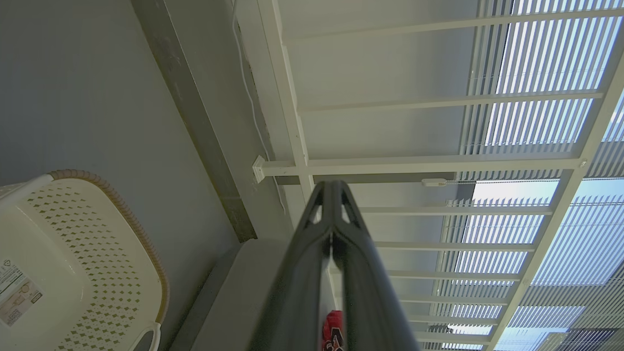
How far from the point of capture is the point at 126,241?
42.0cm

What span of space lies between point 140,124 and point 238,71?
0.366m

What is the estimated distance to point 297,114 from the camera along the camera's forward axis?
2.611 ft

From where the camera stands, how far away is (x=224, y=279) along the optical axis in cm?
70.2

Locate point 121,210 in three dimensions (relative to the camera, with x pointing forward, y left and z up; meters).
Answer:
(0.383, 0.267, -0.048)

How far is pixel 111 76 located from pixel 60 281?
368mm

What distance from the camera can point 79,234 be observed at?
41.0 cm

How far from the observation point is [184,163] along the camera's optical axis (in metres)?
0.705

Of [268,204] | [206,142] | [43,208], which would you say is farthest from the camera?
[268,204]

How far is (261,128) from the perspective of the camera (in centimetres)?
100.5

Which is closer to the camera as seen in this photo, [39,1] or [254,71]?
[39,1]

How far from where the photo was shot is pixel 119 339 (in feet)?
1.347

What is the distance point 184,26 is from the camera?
1.985ft

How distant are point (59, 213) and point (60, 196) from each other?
4.6 cm

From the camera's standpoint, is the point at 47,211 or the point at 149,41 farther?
the point at 149,41

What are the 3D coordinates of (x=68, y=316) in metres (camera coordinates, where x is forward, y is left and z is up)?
(0.426, 0.387, -0.226)

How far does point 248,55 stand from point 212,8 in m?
0.217

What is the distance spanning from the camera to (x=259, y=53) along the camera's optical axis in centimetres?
91.0

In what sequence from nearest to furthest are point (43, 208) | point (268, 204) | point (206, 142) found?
point (43, 208) < point (206, 142) < point (268, 204)

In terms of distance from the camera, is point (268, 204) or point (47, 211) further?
point (268, 204)

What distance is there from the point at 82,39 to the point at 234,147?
413 millimetres

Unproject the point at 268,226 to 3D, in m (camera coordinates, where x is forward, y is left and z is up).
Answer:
(1.046, 0.162, -0.193)

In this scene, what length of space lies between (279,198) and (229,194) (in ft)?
1.112
